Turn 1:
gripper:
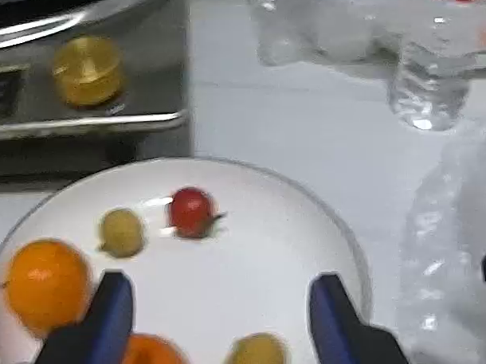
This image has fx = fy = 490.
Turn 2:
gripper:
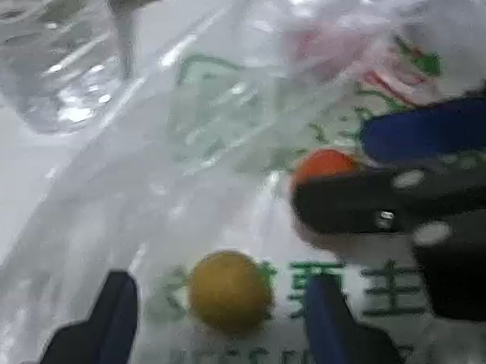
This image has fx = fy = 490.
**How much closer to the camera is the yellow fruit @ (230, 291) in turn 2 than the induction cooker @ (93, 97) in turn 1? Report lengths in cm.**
12.3

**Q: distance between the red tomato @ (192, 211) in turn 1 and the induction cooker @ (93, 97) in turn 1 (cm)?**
8.3

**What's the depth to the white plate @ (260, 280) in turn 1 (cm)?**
24.3

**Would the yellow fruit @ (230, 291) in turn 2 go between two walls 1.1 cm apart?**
Nope.

